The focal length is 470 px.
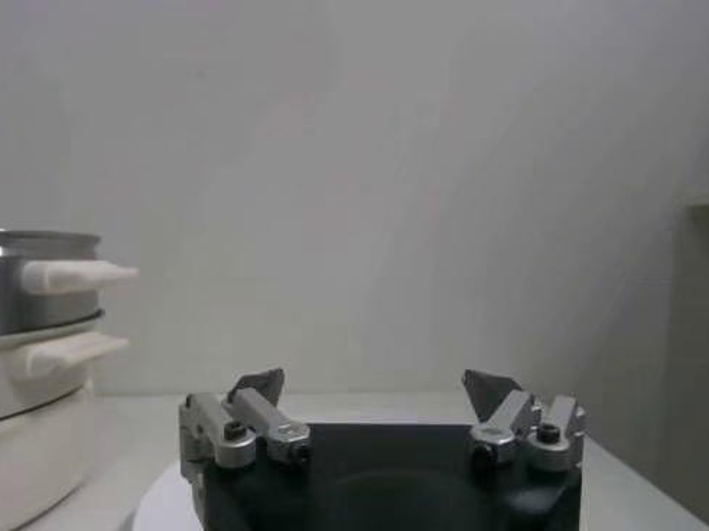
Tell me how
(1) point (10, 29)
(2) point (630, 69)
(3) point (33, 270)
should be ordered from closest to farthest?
(3) point (33, 270) → (1) point (10, 29) → (2) point (630, 69)

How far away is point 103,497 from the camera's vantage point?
404mm

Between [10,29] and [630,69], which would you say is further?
[630,69]

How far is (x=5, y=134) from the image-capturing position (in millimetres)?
677

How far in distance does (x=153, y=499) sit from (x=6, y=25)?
0.70 m

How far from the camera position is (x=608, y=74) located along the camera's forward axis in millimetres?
726

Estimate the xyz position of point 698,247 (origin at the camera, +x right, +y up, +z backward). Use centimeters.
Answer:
(55.2, 2.9, -75.4)

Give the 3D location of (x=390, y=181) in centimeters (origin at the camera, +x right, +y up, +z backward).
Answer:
(5.4, 12.6, -71.0)

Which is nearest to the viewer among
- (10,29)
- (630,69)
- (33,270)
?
(33,270)

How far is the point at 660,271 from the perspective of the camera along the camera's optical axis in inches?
29.57

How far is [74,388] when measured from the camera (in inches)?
15.46

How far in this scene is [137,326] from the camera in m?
0.69

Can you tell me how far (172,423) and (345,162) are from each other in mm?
425

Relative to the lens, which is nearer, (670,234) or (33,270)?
(33,270)

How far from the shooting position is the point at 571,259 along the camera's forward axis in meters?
0.74

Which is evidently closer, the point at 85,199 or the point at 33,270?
the point at 33,270

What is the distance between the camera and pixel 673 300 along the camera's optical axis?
0.76 meters

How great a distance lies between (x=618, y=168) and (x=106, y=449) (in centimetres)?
79.8

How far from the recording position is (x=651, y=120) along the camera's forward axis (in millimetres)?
736

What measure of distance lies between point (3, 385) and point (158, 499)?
136mm

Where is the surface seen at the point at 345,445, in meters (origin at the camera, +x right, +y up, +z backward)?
(-0.003, -0.060, -0.158)

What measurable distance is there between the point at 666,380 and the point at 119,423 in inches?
32.16

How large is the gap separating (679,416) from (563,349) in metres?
0.23
